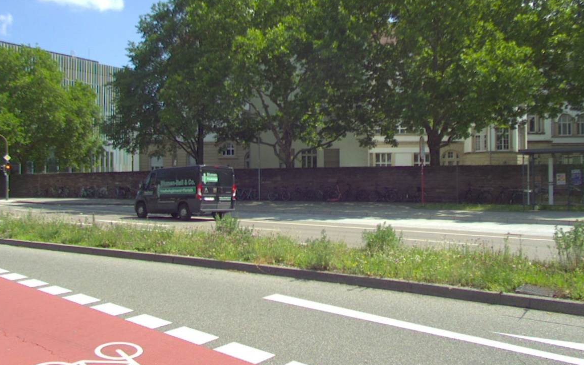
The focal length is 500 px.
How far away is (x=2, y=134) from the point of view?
46720mm

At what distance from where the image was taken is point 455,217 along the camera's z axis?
1993 cm

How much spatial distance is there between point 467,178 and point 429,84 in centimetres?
678

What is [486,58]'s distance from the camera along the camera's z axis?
74.2 ft

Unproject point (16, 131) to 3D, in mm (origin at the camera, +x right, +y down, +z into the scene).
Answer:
(-25919, -4616, 46278)

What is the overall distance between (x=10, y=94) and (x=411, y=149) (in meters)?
44.1

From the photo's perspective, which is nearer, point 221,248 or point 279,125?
point 221,248

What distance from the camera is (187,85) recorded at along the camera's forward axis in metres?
30.7

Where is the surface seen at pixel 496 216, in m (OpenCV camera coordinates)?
(7.79, 1.28, 19.48)

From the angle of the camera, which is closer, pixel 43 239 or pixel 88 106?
pixel 43 239

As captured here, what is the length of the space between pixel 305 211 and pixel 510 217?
9717 millimetres

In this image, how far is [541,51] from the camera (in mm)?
25057

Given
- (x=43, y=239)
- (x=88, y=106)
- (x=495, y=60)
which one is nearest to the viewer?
(x=43, y=239)

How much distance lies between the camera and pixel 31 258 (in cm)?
894

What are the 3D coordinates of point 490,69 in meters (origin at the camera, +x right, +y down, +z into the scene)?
(8.75, -4.88, 22.38)

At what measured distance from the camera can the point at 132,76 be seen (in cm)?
3668

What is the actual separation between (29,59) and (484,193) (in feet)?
156

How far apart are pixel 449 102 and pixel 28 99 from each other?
137 feet

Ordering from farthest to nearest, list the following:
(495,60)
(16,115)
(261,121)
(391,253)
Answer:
1. (16,115)
2. (261,121)
3. (495,60)
4. (391,253)

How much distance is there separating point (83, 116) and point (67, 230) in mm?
44124

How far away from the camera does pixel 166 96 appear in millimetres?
29995

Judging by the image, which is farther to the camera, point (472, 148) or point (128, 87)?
point (472, 148)

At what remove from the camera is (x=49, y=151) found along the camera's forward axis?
56764 mm
